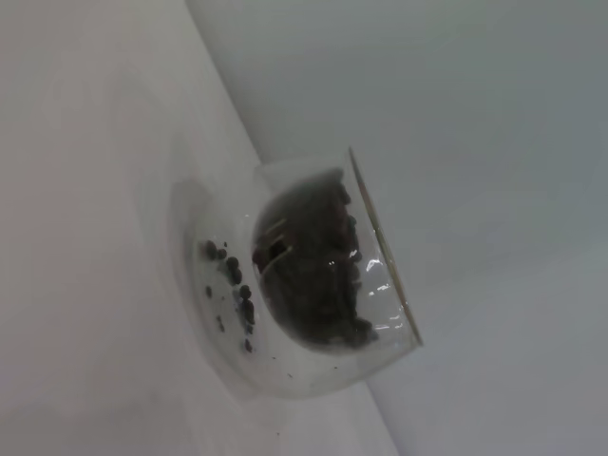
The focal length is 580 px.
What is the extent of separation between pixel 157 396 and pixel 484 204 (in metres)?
0.43

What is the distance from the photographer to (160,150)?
0.24 metres

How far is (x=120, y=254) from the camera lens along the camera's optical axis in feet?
0.57

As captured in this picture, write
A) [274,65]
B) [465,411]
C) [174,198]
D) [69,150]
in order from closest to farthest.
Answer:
1. [69,150]
2. [174,198]
3. [274,65]
4. [465,411]

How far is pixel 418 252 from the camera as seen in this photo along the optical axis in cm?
56.2

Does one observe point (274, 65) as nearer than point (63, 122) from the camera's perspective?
No

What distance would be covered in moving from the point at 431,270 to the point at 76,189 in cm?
45.9

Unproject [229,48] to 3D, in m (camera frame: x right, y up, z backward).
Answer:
(-0.051, 0.137, -0.439)

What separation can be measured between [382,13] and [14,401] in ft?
1.28

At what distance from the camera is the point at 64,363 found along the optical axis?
0.428 ft

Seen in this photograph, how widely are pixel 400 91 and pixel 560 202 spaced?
0.642 feet

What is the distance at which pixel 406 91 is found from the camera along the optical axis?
0.47 metres

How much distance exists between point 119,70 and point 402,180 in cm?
32.7

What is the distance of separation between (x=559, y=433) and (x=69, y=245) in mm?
734

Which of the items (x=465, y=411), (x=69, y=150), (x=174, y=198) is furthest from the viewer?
(x=465, y=411)

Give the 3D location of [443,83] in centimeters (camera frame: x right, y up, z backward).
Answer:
(11.7, 11.8, -46.7)

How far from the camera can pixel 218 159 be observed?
34.7cm

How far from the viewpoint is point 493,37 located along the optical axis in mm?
450

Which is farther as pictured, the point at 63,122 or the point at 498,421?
the point at 498,421

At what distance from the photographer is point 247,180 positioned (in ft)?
1.31

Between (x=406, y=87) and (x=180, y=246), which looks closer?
(x=180, y=246)

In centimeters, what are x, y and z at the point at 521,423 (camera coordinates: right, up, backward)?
(27.1, -23.4, -70.9)

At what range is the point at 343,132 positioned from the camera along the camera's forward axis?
48.5 cm
